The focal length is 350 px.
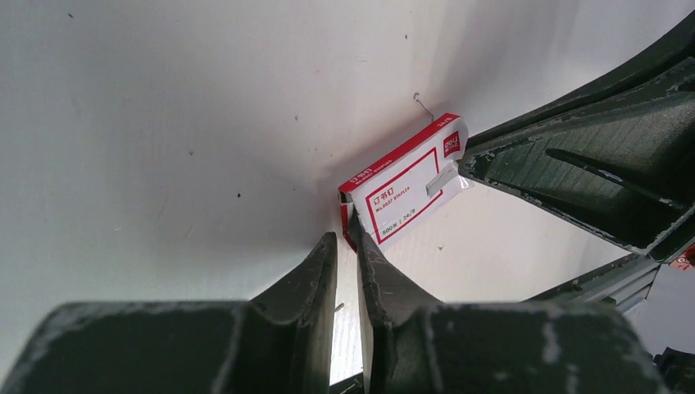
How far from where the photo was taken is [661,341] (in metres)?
0.576

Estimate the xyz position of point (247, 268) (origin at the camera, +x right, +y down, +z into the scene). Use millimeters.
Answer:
(-39, 26, 134)

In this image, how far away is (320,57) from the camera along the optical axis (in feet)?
0.410

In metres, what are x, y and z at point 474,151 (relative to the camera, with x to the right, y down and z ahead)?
(0.054, -0.021, 0.154)

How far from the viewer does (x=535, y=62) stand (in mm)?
201

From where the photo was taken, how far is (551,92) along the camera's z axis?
221mm

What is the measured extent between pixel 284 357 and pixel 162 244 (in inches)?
3.21

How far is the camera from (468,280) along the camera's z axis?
0.233 meters

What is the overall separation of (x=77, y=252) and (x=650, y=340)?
790 millimetres

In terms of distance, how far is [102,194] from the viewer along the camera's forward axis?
0.325ft

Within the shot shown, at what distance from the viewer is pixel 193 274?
122mm

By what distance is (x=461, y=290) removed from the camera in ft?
0.758

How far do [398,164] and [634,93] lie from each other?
0.089 m

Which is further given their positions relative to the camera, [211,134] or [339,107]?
[339,107]

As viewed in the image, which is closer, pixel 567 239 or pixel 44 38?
pixel 44 38

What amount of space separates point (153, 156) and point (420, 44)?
0.112 metres

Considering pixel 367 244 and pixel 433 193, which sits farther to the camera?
pixel 433 193
